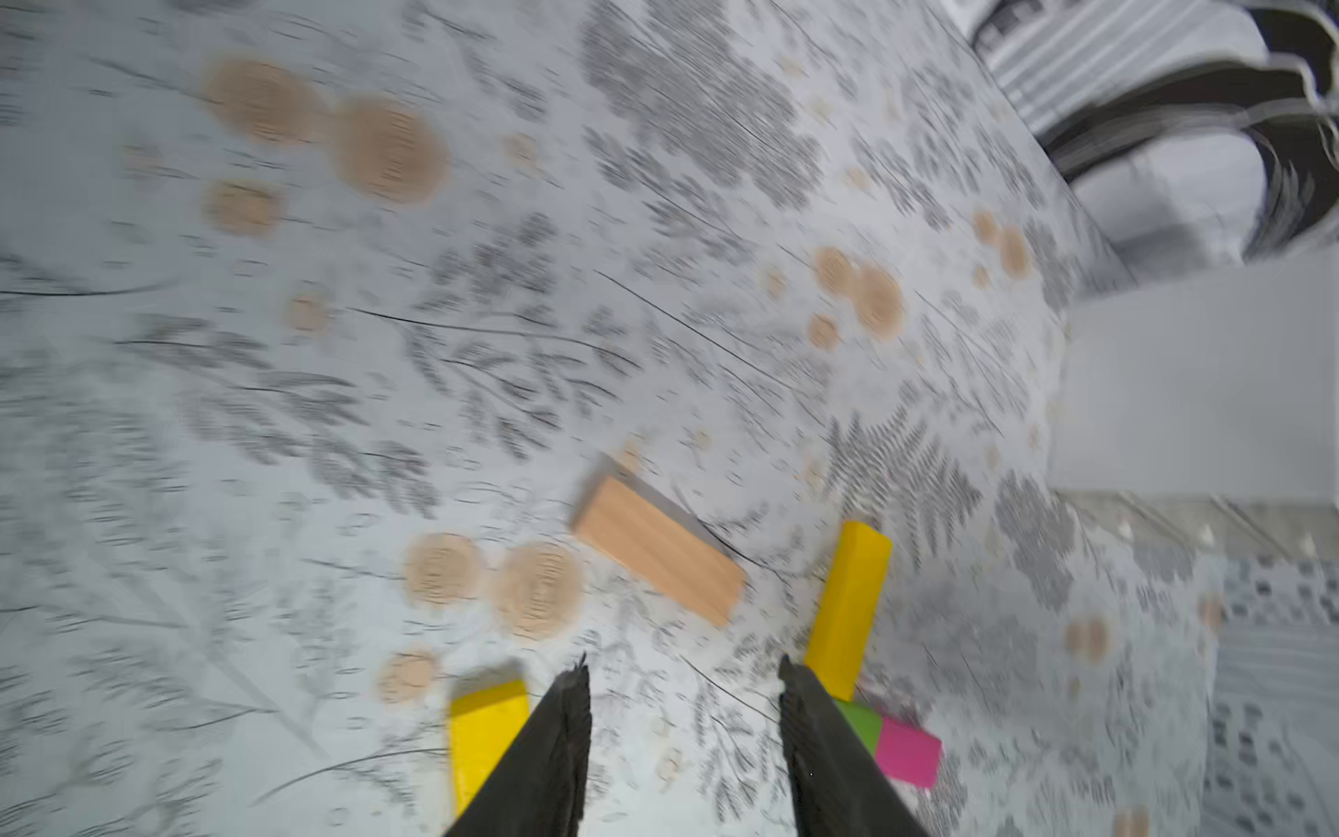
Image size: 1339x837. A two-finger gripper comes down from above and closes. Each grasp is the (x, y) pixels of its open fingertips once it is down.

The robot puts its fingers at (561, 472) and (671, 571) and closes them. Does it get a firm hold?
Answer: No

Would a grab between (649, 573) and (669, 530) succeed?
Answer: No

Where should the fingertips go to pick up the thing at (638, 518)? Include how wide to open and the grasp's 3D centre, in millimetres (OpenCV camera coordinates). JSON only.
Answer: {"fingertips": [[633, 602], [683, 503]], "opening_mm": 51, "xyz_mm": [-7, 61, 231]}

